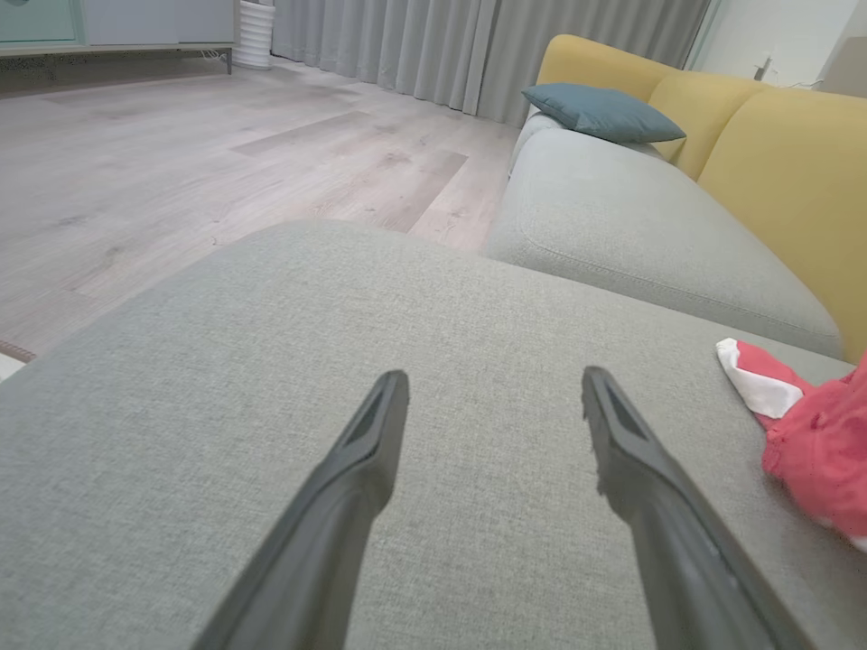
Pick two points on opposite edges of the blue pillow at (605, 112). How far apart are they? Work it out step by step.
True span ≈ 65.4 cm
Edges: (524, 89), (685, 136)
Span in pixels = √((685 - 524)² + (136 - 89)²) = 168 px
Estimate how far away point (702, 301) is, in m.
0.629
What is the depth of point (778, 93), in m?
1.248
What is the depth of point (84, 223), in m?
0.960
